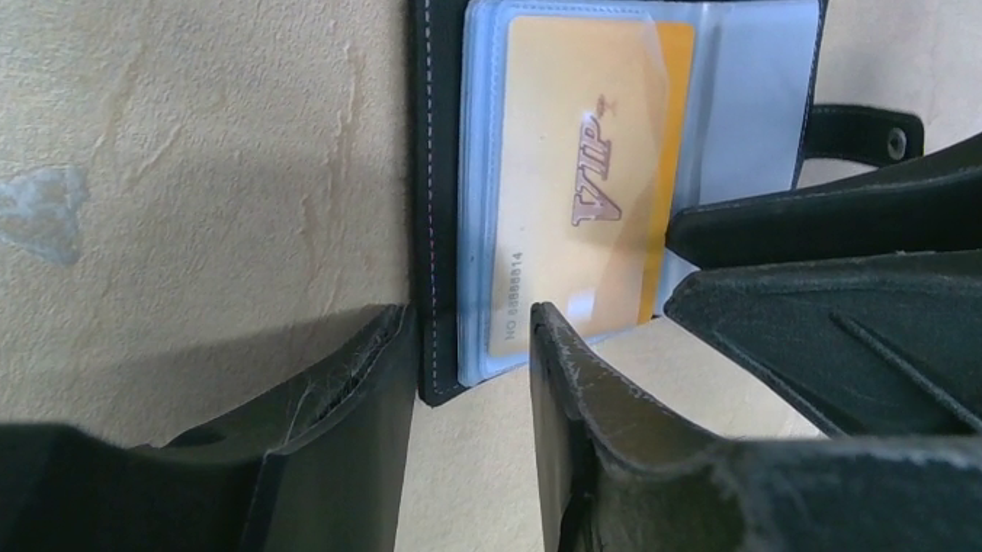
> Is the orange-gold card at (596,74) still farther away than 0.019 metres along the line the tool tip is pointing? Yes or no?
Yes
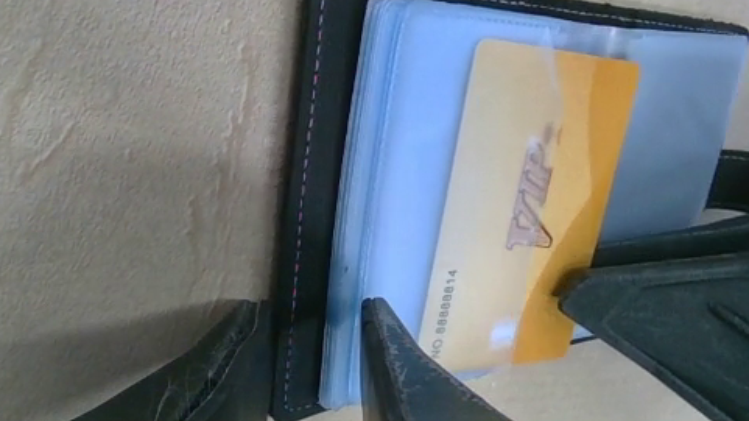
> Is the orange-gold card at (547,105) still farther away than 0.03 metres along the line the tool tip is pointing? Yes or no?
Yes
